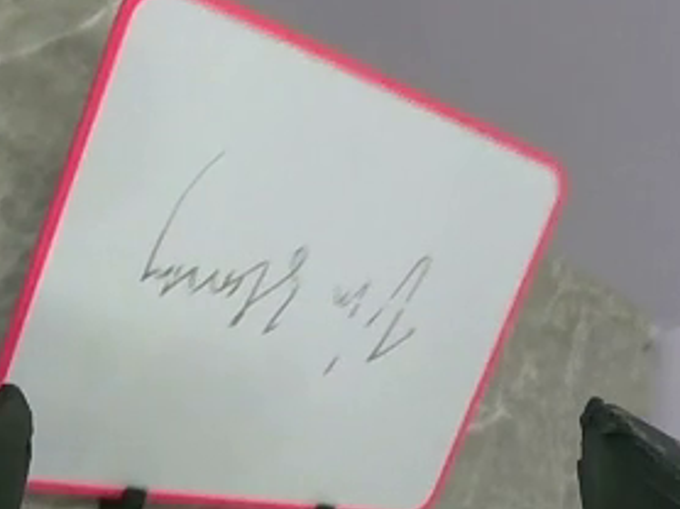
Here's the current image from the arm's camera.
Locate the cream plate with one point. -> No cream plate in view, so I can't say.
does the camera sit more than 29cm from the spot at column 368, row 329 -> Yes
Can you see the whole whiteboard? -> Yes
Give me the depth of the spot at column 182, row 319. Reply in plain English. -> I'd estimate 53.7cm.
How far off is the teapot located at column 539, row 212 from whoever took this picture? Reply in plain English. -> This image doesn't seem to have a teapot in it.
